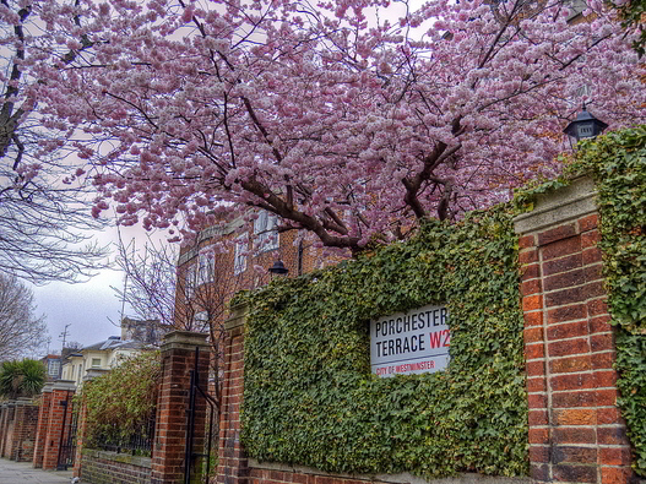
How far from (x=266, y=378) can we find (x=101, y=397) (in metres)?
6.51

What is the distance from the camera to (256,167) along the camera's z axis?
7.17 meters

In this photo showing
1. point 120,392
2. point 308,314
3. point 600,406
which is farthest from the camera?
point 120,392

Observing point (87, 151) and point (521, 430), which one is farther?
point (87, 151)

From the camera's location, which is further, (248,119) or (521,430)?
(248,119)

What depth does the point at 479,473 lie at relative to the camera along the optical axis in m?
4.16

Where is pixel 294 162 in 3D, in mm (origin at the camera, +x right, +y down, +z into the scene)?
(-324, -914, 7174)

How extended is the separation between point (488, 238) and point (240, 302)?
392cm

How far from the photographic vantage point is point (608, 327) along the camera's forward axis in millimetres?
3457

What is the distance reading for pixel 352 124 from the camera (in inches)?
273

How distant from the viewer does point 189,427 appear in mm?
8271

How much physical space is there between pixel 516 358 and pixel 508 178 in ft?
17.0

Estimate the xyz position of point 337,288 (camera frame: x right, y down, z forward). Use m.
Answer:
(0.14, 0.44, 5.98)

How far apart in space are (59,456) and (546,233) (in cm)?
1572

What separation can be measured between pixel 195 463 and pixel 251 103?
4.85m

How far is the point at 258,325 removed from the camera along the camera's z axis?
7115mm

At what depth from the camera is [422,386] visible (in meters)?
4.73

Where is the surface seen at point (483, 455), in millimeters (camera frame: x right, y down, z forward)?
(1048, 1393, 4109)

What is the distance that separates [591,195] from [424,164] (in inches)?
135

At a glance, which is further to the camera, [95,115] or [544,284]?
[95,115]

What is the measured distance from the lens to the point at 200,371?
880cm

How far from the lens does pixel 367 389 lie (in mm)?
5305

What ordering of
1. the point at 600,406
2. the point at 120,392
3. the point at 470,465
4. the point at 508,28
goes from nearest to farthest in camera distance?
the point at 600,406
the point at 470,465
the point at 508,28
the point at 120,392
